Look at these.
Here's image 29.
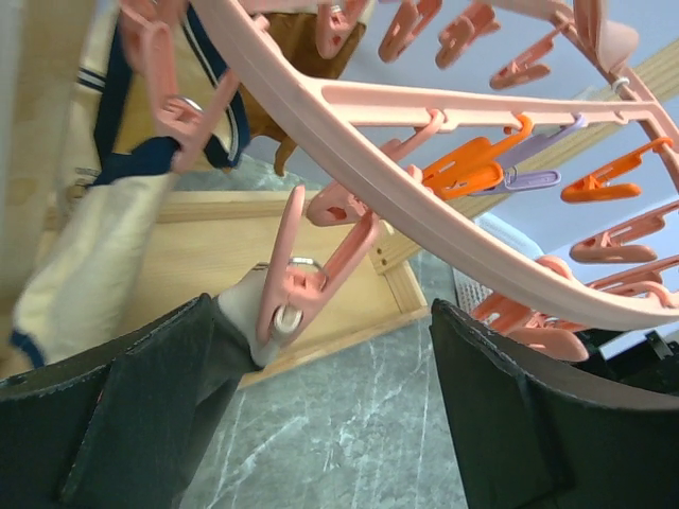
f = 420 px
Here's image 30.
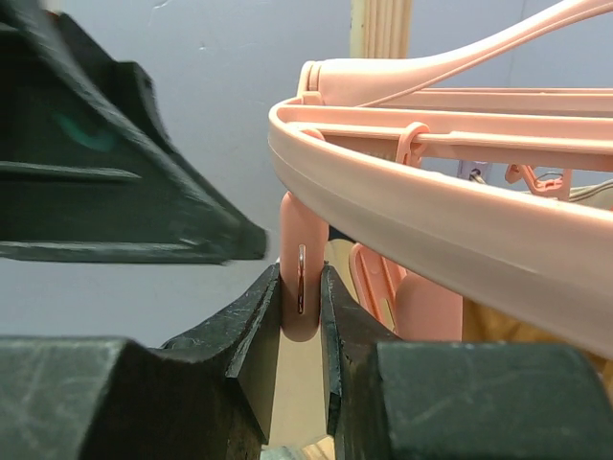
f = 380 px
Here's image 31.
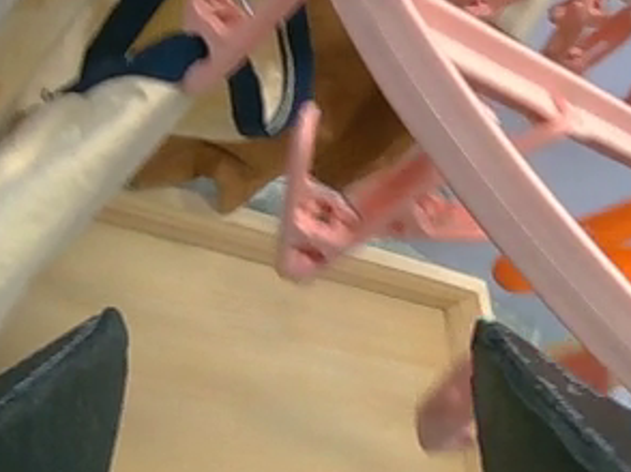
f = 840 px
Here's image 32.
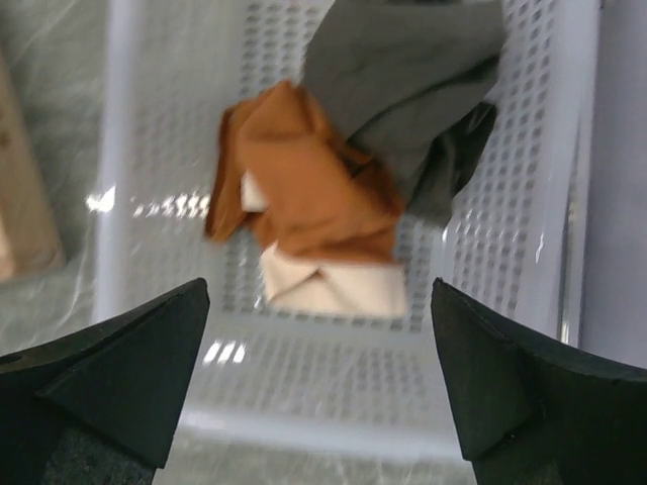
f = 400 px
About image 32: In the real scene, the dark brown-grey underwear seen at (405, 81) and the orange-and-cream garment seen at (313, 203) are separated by 9.1 centimeters, point to point.
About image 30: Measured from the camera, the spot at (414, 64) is 17.6 centimeters away.
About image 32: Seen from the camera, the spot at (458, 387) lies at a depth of 11.6 centimeters.
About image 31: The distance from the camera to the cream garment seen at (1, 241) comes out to 24.4 centimeters.
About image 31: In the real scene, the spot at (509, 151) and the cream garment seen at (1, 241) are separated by 15.2 centimeters, point to point.
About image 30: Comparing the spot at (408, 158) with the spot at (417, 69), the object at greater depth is the spot at (417, 69).
